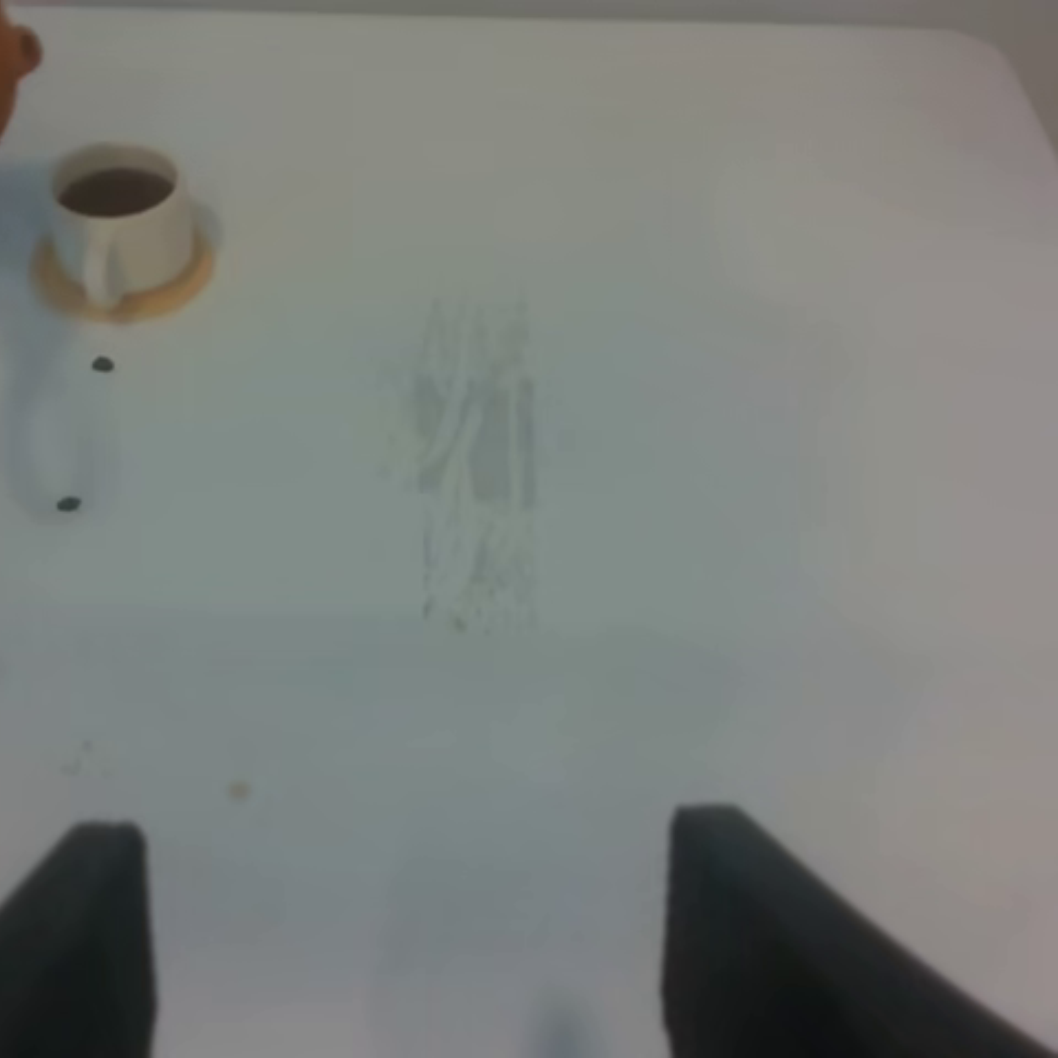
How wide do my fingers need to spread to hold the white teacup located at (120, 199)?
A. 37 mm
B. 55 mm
B
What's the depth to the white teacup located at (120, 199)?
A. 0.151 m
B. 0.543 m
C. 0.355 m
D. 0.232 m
B
